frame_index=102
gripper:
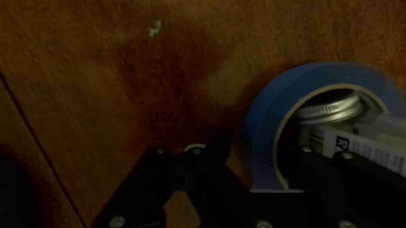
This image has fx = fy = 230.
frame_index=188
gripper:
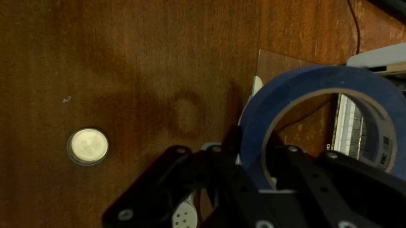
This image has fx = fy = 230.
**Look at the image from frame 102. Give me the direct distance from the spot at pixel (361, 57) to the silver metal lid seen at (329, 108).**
6.1 cm

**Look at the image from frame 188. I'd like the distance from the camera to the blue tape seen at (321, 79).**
12.8 cm

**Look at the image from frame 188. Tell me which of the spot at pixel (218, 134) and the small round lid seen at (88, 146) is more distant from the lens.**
the spot at pixel (218, 134)

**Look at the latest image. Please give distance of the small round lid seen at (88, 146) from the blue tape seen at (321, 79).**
25.8 cm

